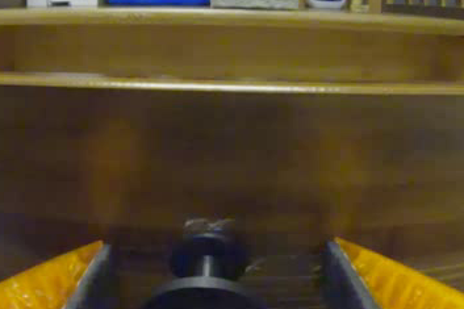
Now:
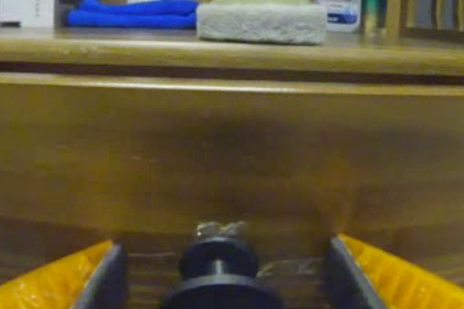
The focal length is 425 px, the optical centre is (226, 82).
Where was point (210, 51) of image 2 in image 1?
[217, 13]
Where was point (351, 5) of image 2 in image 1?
out of view
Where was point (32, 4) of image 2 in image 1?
out of view
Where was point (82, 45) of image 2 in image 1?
[134, 10]
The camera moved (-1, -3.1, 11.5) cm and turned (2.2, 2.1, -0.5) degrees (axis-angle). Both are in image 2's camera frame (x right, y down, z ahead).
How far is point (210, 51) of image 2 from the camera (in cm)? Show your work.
Match in image 1: (217, 13)
Lens distortion: too large to triangulate
Estimated depth ≈ 20.0 cm
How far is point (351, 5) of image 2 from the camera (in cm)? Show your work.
Match in image 1: out of view, so can't triangulate
Estimated depth ≈ 51.8 cm
